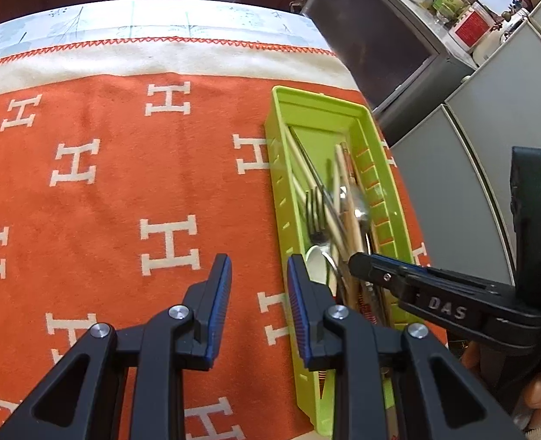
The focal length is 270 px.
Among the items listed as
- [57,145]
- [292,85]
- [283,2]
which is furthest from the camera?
[283,2]

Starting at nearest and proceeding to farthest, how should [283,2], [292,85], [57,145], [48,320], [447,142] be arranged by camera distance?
[48,320], [57,145], [292,85], [447,142], [283,2]

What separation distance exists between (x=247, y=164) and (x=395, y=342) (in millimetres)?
205

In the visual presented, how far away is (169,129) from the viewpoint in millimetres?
228

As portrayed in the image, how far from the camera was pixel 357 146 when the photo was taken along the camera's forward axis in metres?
0.286

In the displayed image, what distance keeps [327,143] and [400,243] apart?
136 millimetres

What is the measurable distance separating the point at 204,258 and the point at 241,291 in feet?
0.128

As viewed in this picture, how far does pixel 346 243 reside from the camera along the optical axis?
225mm

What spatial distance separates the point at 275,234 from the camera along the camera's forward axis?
0.233m

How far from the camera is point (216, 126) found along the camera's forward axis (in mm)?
247

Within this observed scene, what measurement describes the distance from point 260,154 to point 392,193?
0.136 metres

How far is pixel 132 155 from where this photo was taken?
208 mm

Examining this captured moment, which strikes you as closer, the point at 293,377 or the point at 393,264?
the point at 393,264

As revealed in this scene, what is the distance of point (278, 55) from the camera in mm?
321

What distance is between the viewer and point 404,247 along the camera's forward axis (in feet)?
0.742

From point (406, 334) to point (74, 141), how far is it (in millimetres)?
273

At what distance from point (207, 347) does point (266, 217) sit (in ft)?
0.549

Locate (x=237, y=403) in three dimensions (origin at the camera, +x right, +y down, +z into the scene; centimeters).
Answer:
(-2.4, 14.6, 17.5)

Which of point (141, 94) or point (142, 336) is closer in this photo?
point (142, 336)

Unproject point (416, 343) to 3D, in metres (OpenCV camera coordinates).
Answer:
(0.045, 0.039, 0.067)

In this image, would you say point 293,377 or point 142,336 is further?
point 293,377

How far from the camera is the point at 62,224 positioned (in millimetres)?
168

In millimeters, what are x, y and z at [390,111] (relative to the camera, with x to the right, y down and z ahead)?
(338, -293, 648)
